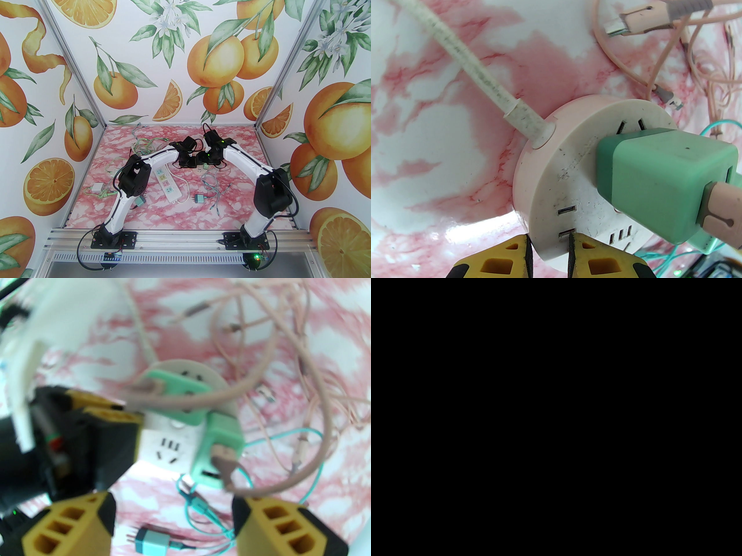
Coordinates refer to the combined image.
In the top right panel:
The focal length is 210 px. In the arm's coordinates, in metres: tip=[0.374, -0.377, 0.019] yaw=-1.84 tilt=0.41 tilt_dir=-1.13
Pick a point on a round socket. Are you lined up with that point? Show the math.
Round socket: pixel (554, 172)
Spot straight below the gripper: (537, 235)
Gap right in the picture ≈ 0.004 m
Gap up in the picture ≈ 0.036 m
Picture right, in the arm's axes = (cos(yaw), sin(yaw)) = (cos(-1.84), sin(-1.84)) = (-0.266, -0.964)
Picture up, in the arm's axes = (-sin(yaw), cos(yaw)) = (0.964, -0.266)
Move = gap right * picture right + gap up * picture up = 0.004 * (-0.266, -0.964) + 0.036 * (0.964, -0.266) = (0.034, -0.013) m
New position = tip + move = (0.374, -0.377) + (0.034, -0.013) = (0.408, -0.390) m
Distance to move = sqrt(0.034^2 + (-0.013)^2) = 0.036 m
Lined up (within 0.02 m)? 0.036 >= 0.02, so no
